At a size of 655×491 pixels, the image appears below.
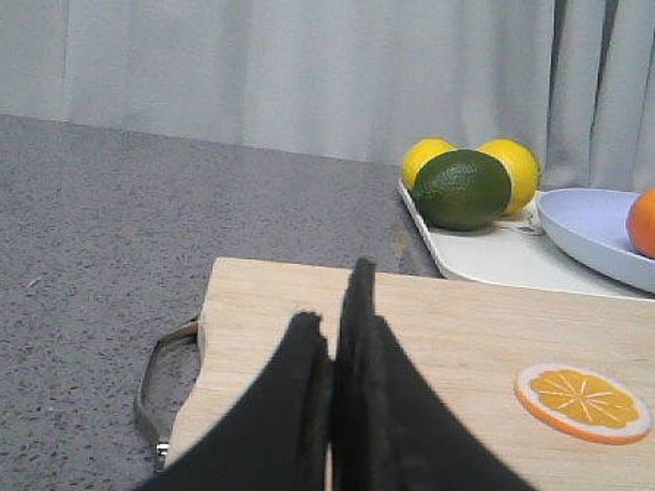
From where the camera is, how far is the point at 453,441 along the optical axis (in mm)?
83

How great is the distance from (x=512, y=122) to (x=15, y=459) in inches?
25.27

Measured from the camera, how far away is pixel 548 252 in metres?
0.56

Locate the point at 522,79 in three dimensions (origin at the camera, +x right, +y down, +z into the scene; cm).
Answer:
(20.9, -17.8, 75.8)

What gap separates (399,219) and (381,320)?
0.49m

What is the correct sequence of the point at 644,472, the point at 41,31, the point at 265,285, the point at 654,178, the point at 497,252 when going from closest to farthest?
the point at 644,472 → the point at 265,285 → the point at 497,252 → the point at 41,31 → the point at 654,178

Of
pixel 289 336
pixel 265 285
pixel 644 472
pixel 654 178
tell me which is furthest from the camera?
pixel 654 178

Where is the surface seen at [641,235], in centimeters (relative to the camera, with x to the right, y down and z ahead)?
(24.4, -0.8, 55.7)

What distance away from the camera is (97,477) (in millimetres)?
260

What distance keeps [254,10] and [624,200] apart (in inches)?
16.16

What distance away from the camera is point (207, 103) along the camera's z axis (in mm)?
759

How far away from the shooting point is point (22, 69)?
73.1 centimetres

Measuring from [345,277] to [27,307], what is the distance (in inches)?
6.69

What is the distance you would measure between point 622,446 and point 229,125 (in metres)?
0.56

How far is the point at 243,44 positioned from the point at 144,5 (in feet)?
0.34

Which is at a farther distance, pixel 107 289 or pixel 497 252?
pixel 497 252

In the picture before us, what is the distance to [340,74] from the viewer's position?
0.76 meters

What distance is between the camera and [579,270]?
533 millimetres

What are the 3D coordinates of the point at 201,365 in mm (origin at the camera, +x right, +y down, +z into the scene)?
(-54, 51, 312)

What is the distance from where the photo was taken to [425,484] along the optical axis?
0.07 m

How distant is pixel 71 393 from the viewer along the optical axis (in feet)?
1.00

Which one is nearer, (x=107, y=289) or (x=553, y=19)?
(x=107, y=289)

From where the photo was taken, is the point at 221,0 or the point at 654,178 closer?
the point at 221,0
